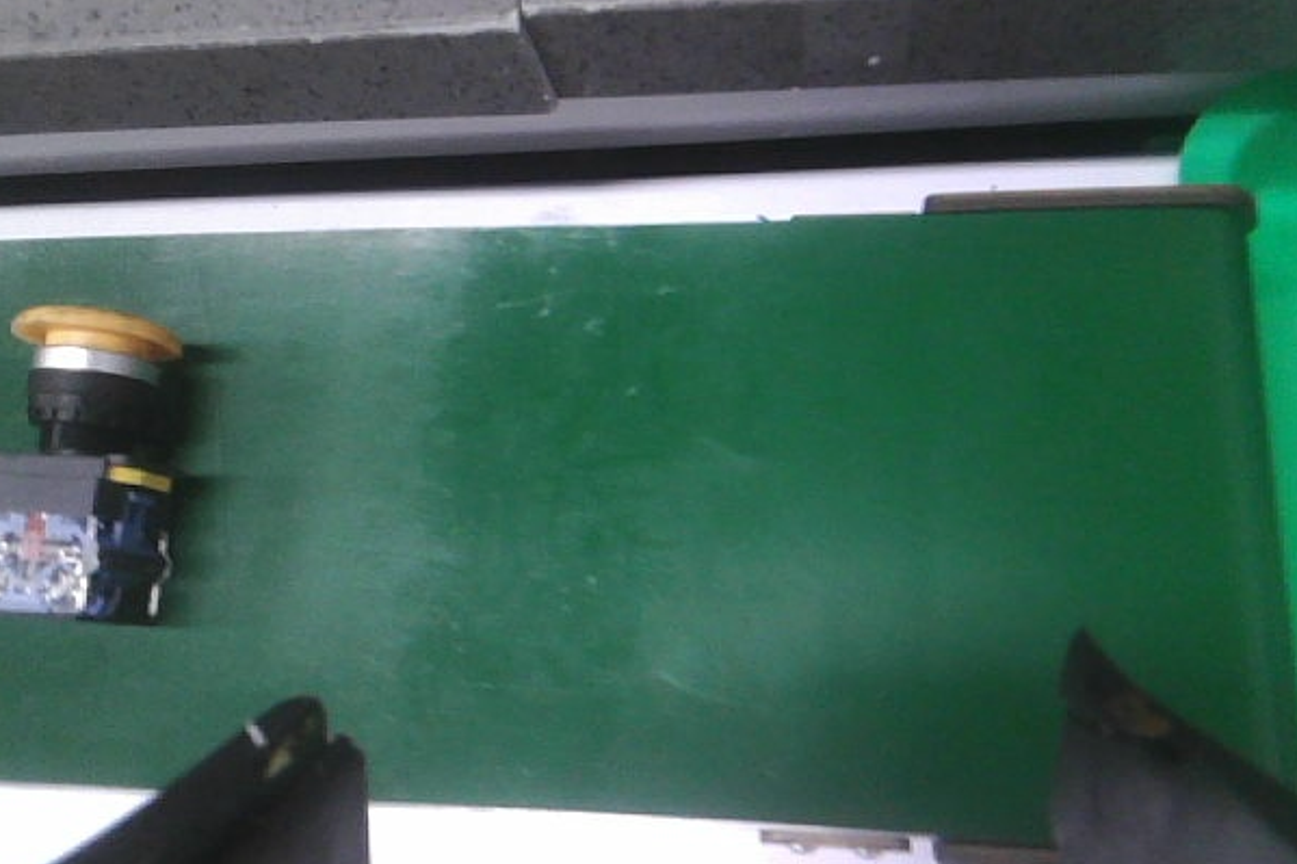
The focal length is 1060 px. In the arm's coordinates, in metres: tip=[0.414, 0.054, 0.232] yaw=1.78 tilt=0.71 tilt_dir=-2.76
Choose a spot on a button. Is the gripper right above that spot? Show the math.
Button: pixel (85, 468)
Where the gripper would land: (793, 811)
Offset right in the image ≈ -0.160 m
Offset up in the image ≈ 0.080 m
Image right, in the arm's axes = (cos(yaw), sin(yaw)) = (cos(1.78), sin(1.78)) = (-0.208, 0.978)
Image up, in the arm's axes = (-sin(yaw), cos(yaw)) = (-0.978, -0.208)
Move = offset right × image right + offset up × image up = -0.160 × (-0.208, 0.978) + 0.080 × (-0.978, -0.208) = (-0.045, -0.173) m
Target = tip + move = (0.414, 0.054) + (-0.045, -0.173) = (0.369, -0.119) m
Length of the move = √((-0.045)² + (-0.173)²) = 0.179 m
Lined up (within 0.02 m)? 0.179 ≥ 0.02, so no
